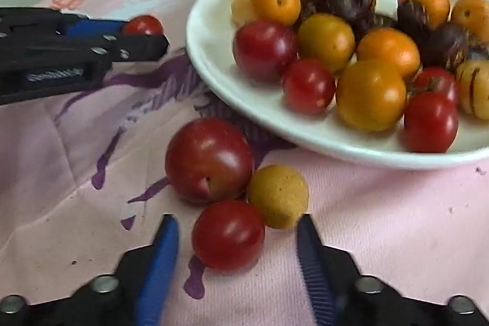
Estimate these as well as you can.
<question>Judging by depth from the camera, is the white plate @ [214, 39] closer or farther than the small yellow fruit @ [279, 194]?</question>
<answer>farther</answer>
<question>If the robot picked up the small yellow fruit @ [279, 194] and carried it over to the white plate @ [214, 39], would it move up or down in the image?</question>
<answer>up</answer>
<question>With the gripper fingers opening to 0.07 meters, is the red tomato @ [229, 232] too wide to fit between them?</question>
<answer>no</answer>
<question>From the white plate @ [214, 39], in which camera directions and by how much does the red tomato @ [229, 232] lie? Left/right, up/down, forward/back please. (Unit: m)</question>
<answer>right: 0.013 meters, down: 0.106 meters, back: 0.100 meters</answer>
